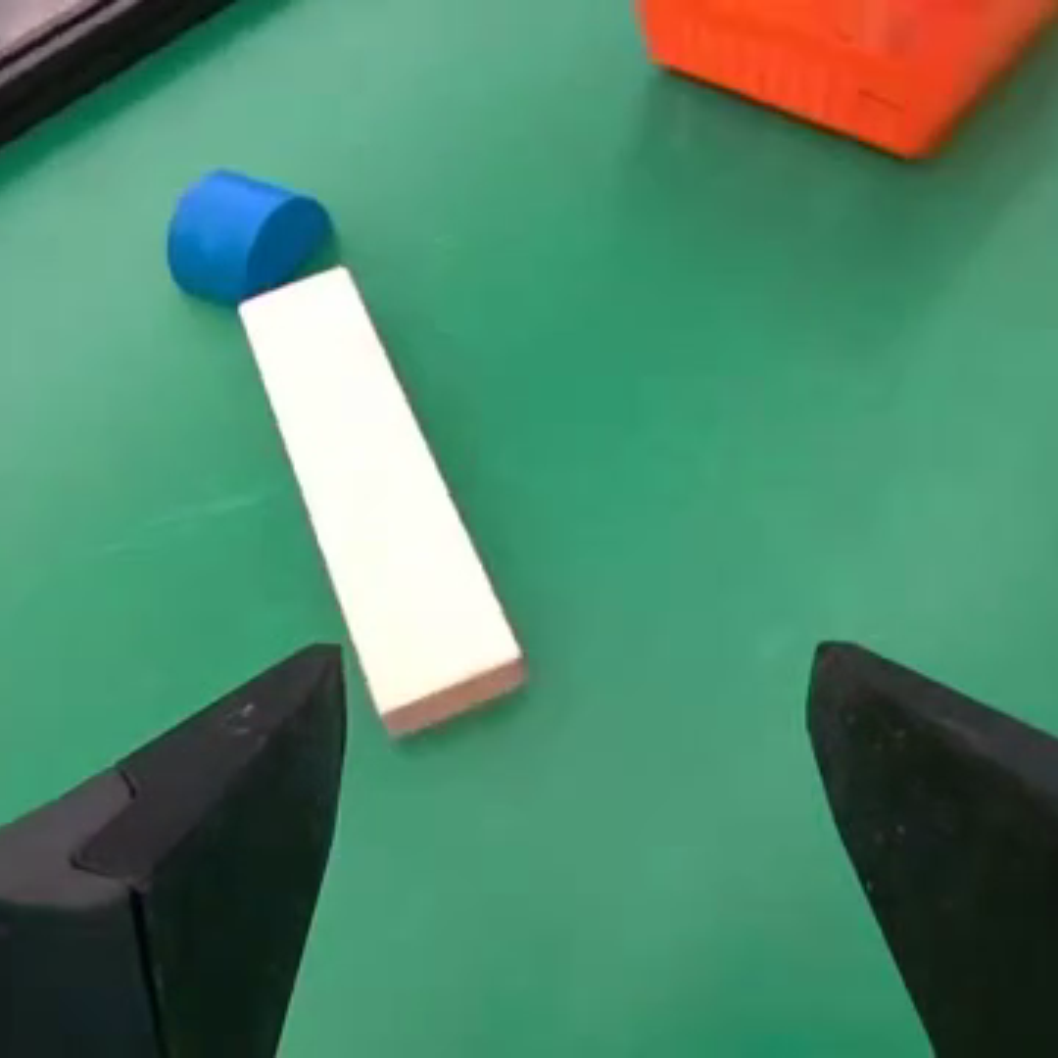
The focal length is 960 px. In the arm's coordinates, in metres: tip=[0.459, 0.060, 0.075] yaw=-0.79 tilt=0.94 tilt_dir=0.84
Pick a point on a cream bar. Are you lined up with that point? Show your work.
Cream bar: at (380, 498)
Going straight down, the gripper lands at: (582, 877)
Offset right in the image ≈ -0.040 m
Offset up in the image ≈ 0.078 m
Image right, in the arm's axes = (cos(yaw), sin(yaw)) = (cos(-0.79), sin(-0.79)) = (0.704, -0.710)
Image up, in the arm's axes = (-sin(yaw), cos(yaw)) = (0.710, 0.704)
Move = offset right × image right + offset up × image up = -0.040 × (0.704, -0.710) + 0.078 × (0.710, 0.704) = (0.027, 0.083) m
Goal = tip + move = (0.459, 0.060) + (0.027, 0.083) = (0.486, 0.143) m
Length of the move = √(0.027² + 0.083²) = 0.087 m
Lined up (within 0.02 m)? 0.087 ≥ 0.02, so no
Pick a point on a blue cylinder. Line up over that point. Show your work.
Blue cylinder: at (245, 233)
Going straight down, the gripper lands at: (582, 877)
Offset right in the image ≈ -0.080 m
Offset up in the image ≈ 0.159 m
Image right, in the arm's axes = (cos(yaw), sin(yaw)) = (cos(-0.79), sin(-0.79)) = (0.704, -0.710)
Image up, in the arm's axes = (-sin(yaw), cos(yaw)) = (0.710, 0.704)
Move = offset right × image right + offset up × image up = -0.080 × (0.704, -0.710) + 0.159 × (0.710, 0.704) = (0.057, 0.169) m
Goal = tip + move = (0.459, 0.060) + (0.057, 0.169) = (0.516, 0.229) m
Length of the move = √(0.057² + 0.169²) = 0.178 m
Lined up before moving (within 0.02 m)? 0.178 ≥ 0.02, so no
